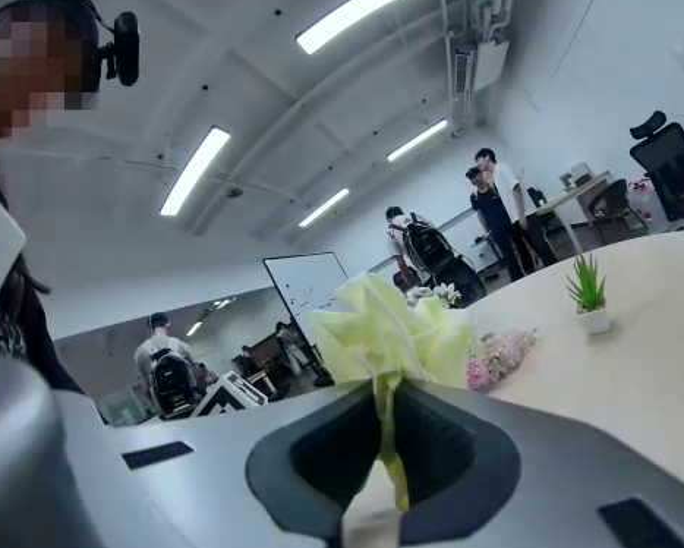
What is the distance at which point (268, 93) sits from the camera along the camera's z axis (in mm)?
2339

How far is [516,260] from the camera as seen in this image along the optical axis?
7.747ft

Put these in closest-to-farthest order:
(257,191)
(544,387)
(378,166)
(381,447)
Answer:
(381,447) → (544,387) → (257,191) → (378,166)

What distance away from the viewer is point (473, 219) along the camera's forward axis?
163.68 inches

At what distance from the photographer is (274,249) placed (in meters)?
5.648

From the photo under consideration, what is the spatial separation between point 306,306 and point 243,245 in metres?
3.430

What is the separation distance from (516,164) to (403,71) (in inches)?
124.31

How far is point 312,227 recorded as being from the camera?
5.718 metres

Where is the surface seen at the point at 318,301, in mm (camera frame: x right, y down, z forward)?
(-255, 291, 2399)

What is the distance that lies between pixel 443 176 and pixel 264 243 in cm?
451.0

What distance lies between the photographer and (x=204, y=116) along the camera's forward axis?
2.227 m

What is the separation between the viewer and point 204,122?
7.539 feet

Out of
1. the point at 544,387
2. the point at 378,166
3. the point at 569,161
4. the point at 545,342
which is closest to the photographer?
the point at 544,387

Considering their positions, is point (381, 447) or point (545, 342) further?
point (545, 342)

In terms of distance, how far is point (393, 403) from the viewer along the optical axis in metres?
0.097

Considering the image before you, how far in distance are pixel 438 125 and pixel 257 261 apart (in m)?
4.628

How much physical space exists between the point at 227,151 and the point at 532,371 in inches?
150.76

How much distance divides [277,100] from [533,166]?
4587 mm

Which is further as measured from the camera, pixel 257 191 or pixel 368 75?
pixel 257 191

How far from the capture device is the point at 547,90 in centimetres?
166.2

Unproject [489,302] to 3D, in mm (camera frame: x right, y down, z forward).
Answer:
(516, 105, 665)

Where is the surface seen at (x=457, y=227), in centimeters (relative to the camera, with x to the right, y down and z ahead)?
(249.8, -102.3, 432.4)

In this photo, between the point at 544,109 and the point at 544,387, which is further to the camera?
the point at 544,109
